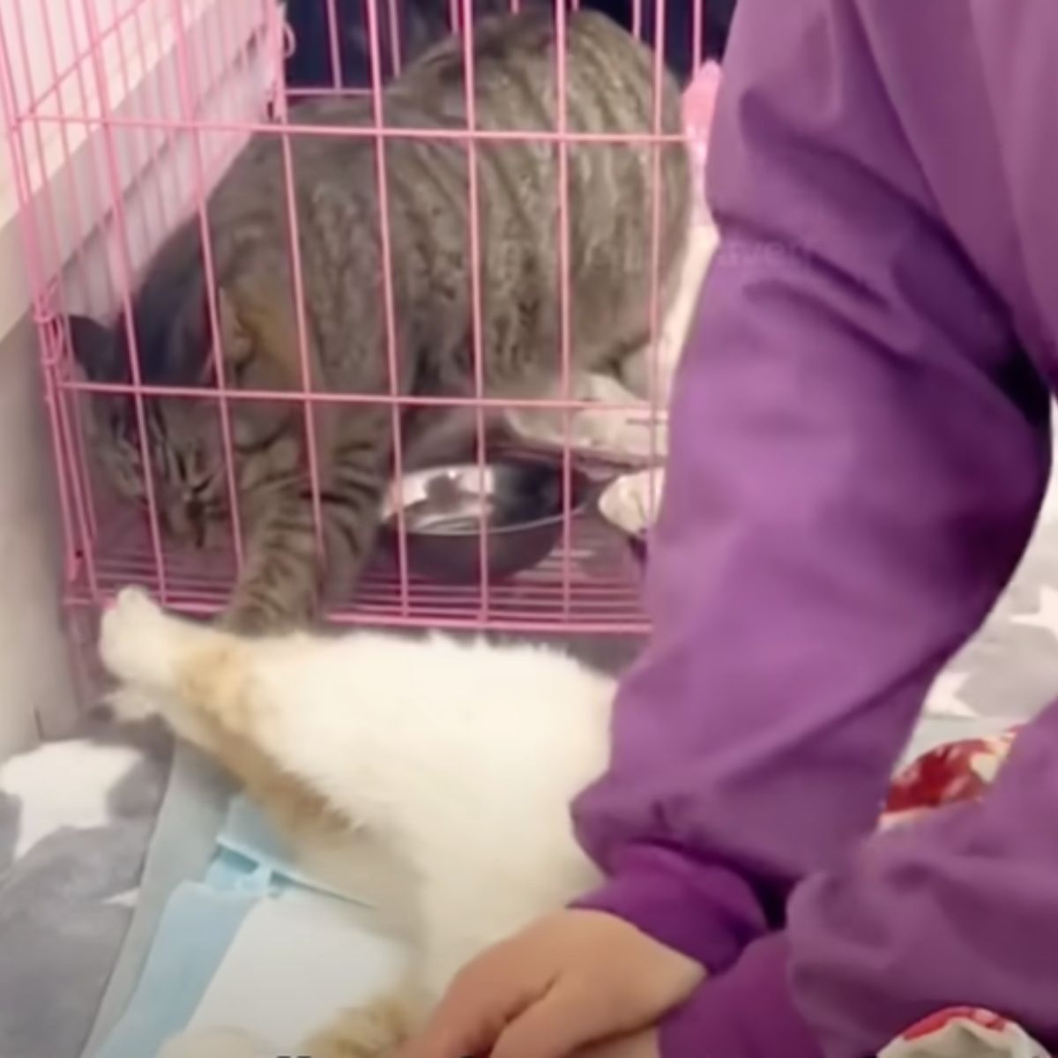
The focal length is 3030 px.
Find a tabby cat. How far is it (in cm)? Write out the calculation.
Location: (414, 294)
Endpoints: (131, 497), (651, 70)
Size in the image = √((651 − 131)² + (497 − 70)²) = 673 px
True size ≈ 40.3 cm
Depth = focal length × true size / size in the image = 3030 × 40.3 / 673 = 181.4 cm
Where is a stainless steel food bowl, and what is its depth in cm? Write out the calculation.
Location: (462, 509)
Endpoints: (382, 536), (592, 494)
Size in the image = √((592 − 382)² + (536 − 494)²) = 214 px
True size ≈ 12.9 cm
Depth = focal length × true size / size in the image = 3030 × 12.9 / 214 = 182.6 cm
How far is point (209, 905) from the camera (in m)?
1.56
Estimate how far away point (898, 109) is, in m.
1.19
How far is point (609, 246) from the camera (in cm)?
192.5
